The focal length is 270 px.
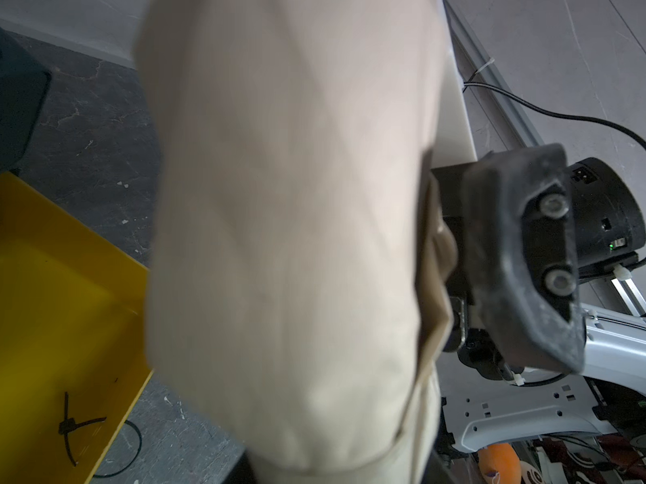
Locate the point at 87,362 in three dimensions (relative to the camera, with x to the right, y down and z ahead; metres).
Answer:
(-0.177, 0.085, 0.219)

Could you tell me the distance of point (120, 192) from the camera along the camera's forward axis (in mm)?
366

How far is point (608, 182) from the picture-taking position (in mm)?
135

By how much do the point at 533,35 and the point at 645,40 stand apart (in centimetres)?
18.4

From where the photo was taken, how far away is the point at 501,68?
0.571 m

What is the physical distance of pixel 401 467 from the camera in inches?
2.17

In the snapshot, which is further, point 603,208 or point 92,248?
point 92,248

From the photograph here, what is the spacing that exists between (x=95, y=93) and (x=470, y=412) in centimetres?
68.9

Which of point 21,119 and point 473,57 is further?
point 473,57

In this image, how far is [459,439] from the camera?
38.9 centimetres

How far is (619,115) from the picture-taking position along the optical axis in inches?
19.52

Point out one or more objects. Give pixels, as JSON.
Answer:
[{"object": "cream fabric", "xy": [287, 209]}]

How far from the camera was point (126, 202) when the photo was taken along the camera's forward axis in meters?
0.367

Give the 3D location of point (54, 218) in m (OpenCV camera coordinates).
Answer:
(-0.187, -0.016, 0.201)

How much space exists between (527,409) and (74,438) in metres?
0.456

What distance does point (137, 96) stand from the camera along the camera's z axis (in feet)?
1.483

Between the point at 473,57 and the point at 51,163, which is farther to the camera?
the point at 473,57

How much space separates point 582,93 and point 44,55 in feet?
3.008
